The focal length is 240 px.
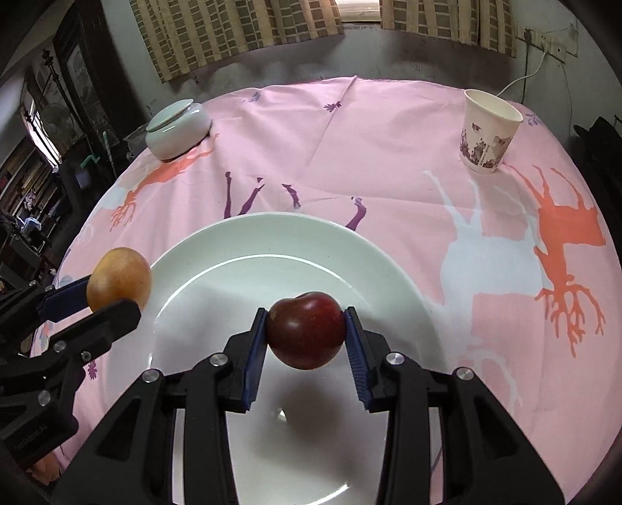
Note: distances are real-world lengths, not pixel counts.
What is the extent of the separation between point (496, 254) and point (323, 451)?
0.652ft

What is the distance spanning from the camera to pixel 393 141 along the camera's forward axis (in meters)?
0.27

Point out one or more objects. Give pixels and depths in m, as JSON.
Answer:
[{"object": "jar", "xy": [177, 130], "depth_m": 0.342}, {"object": "plate", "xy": [388, 272], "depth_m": 0.143}]

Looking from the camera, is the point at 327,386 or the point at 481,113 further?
the point at 481,113

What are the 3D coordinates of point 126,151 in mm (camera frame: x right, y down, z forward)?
(-1156, -656, 1098)

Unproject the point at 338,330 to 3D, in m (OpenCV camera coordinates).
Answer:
(0.015, 0.036, 0.110)

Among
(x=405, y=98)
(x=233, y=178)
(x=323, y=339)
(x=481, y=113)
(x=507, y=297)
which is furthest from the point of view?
(x=405, y=98)

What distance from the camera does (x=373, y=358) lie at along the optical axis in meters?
0.08

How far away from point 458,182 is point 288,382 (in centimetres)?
24.5

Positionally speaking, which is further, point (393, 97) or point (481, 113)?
point (393, 97)

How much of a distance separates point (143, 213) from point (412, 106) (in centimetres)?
45.4

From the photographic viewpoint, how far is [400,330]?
13.1 centimetres

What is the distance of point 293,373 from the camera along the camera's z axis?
0.14 meters

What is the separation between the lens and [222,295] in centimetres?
18.6

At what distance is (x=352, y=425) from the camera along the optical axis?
118mm

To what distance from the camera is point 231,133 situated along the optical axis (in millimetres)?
359

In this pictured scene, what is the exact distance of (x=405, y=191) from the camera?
8.60 inches

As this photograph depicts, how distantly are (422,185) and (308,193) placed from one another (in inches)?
4.72
